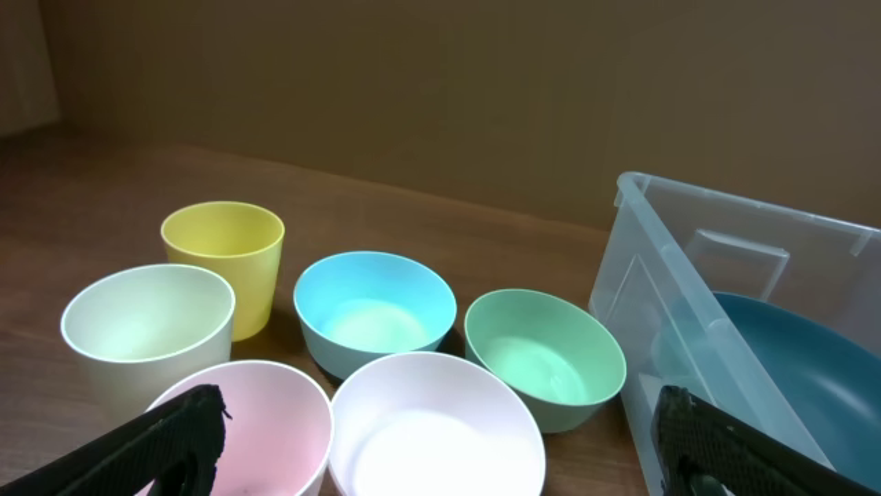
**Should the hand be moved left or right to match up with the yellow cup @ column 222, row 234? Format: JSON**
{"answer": "left"}

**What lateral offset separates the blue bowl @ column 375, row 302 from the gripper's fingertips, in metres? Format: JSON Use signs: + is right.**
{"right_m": -0.058}

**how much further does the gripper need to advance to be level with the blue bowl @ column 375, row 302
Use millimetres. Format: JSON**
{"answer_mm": 257}

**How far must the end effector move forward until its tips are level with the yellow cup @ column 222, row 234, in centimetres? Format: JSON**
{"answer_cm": 23.4}

